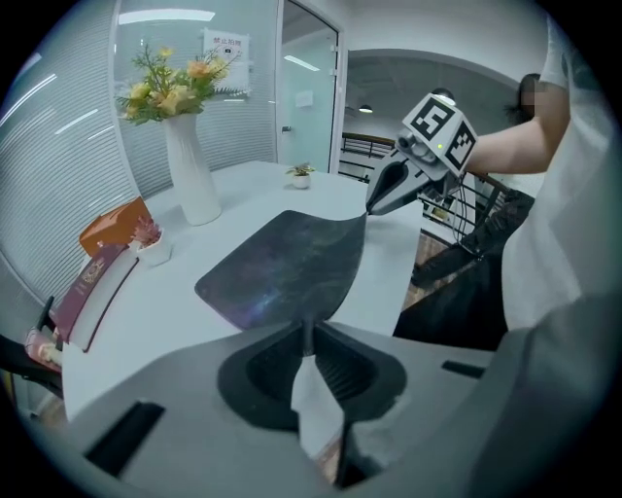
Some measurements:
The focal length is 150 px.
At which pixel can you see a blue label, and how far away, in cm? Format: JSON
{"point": null, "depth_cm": null}
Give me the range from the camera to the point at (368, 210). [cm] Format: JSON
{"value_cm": 23.1}
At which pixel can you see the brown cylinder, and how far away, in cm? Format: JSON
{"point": null, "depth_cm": null}
